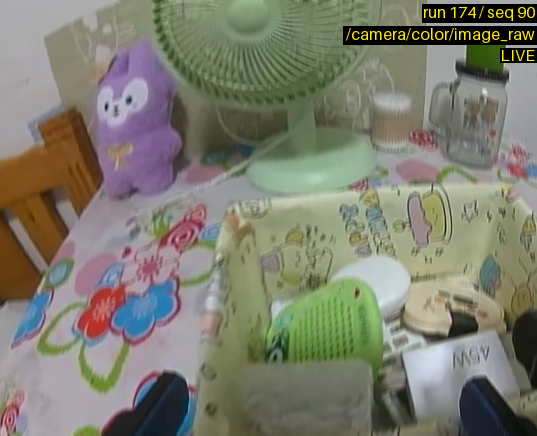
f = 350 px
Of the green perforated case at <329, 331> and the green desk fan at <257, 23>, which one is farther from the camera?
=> The green desk fan.
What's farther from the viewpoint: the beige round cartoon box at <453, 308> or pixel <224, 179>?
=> Pixel <224, 179>.
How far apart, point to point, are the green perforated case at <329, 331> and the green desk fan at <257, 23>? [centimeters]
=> 24.6 centimeters.
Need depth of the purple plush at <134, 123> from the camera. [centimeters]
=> 43.6 centimeters.
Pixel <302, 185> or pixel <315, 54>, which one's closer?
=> Pixel <315, 54>.
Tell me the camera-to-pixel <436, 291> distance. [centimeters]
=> 22.0 centimeters.
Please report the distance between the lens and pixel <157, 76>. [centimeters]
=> 43.9 centimeters.
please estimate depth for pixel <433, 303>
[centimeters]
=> 19.9 centimeters.
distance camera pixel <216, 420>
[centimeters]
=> 11.1 centimeters.
